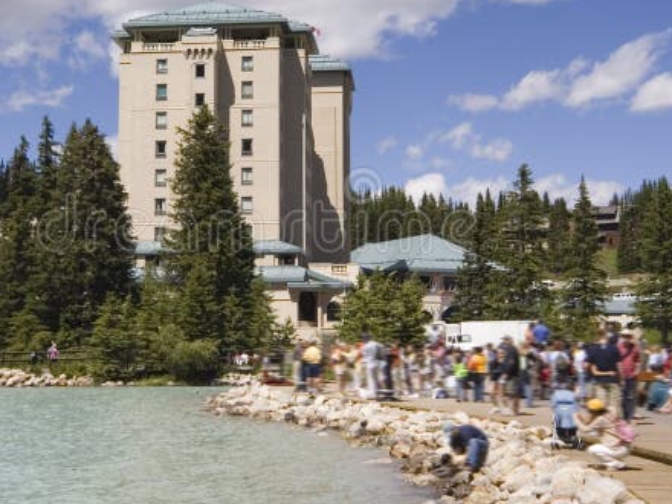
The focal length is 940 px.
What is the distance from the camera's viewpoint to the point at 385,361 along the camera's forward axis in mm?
35675

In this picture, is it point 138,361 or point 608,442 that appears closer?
point 608,442

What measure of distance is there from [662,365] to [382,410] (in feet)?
29.1

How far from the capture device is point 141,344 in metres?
57.3

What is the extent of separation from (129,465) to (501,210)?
56081mm

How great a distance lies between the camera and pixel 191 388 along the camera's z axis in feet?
178

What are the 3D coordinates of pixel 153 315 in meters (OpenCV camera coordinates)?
(-11.37, 3.95, 57.87)

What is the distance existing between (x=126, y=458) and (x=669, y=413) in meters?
15.0

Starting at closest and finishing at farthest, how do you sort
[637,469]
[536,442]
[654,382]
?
[637,469]
[536,442]
[654,382]

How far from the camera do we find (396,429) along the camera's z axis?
94.8ft

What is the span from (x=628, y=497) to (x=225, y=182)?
165 feet

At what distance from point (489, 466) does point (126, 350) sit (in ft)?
130

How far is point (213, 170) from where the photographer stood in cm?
6278

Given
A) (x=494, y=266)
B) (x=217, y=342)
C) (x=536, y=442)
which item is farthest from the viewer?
(x=494, y=266)

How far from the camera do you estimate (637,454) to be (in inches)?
763

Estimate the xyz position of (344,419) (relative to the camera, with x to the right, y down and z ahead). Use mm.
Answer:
(258, 5746, 32654)

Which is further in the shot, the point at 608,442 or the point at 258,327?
the point at 258,327

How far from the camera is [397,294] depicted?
6215cm

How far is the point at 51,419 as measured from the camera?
3769cm

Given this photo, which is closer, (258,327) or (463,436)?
(463,436)

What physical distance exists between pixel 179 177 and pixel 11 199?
18310 mm

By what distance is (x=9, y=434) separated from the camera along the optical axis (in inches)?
1282

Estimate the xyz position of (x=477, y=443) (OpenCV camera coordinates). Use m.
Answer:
(3.12, 4.26, 21.41)
